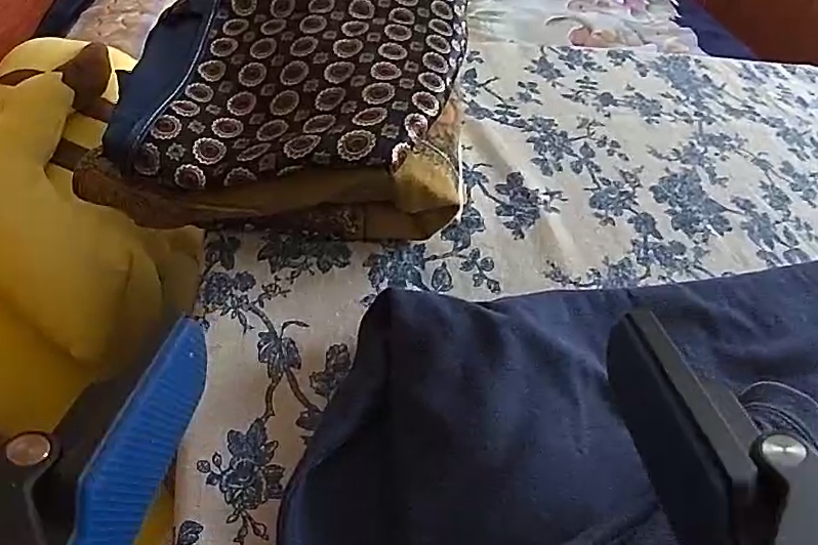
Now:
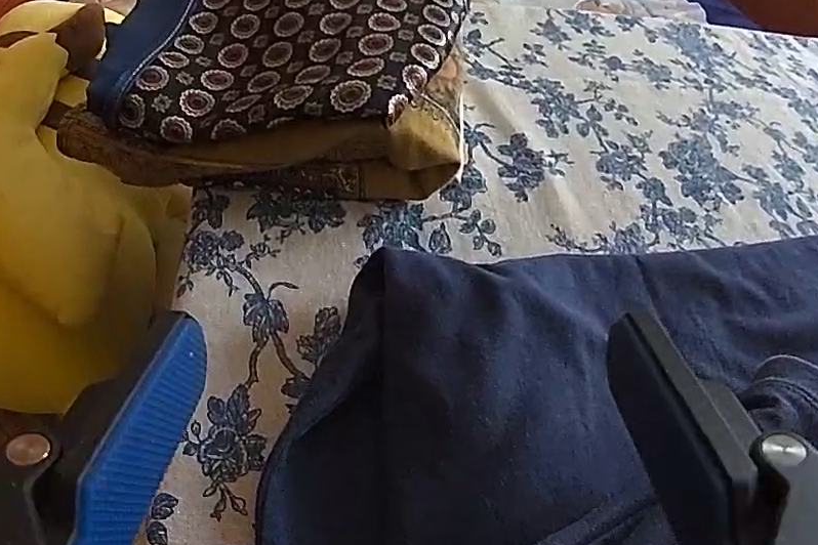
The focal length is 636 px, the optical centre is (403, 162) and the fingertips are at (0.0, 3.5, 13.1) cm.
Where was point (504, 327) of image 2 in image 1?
[504, 360]
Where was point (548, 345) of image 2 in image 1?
[545, 376]
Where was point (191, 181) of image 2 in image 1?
[202, 224]
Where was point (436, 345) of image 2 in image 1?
[440, 378]
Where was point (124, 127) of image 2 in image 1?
[139, 174]
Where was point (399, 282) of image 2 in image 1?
[404, 321]
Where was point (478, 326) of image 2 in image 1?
[479, 360]
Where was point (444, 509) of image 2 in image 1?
[449, 530]
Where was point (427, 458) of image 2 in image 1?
[433, 483]
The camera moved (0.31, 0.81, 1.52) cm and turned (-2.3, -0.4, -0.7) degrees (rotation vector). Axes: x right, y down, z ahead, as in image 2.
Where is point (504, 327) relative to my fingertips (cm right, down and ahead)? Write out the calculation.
In image 1: (504, 360)
Lens distortion: small
Without the rotation = (504, 360) rotated by (2.3, 0.4, 0.7) degrees = (505, 334)
Shift in y = 334 - 327 = 7 px, too small to triangulate
Estimated depth ≈ 21.1 cm
Right of the camera ≈ 3.5 cm
Down from the camera ≈ 5.6 cm
Offset = (right, down, depth) - fingertips = (3.5, 5.6, 21.1) - (0.0, 3.5, 13.1) = (3.5, 2.1, 8.0) cm
Between the fingers? no
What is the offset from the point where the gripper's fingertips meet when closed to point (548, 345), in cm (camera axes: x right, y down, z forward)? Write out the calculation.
In image 1: (545, 376)
Lens distortion: small
Without the rotation = (545, 376) rotated by (2.3, 0.4, 0.7) degrees = (545, 350)
Shift in y = 350 - 345 = 5 px, too small to triangulate
Estimated depth ≈ 21.0 cm
Right of the camera ≈ 5.0 cm
Down from the camera ≈ 6.3 cm
Offset = (right, down, depth) - fingertips = (5.0, 6.3, 21.0) - (0.0, 3.5, 13.1) = (5.0, 2.8, 7.9) cm
Between the fingers? no
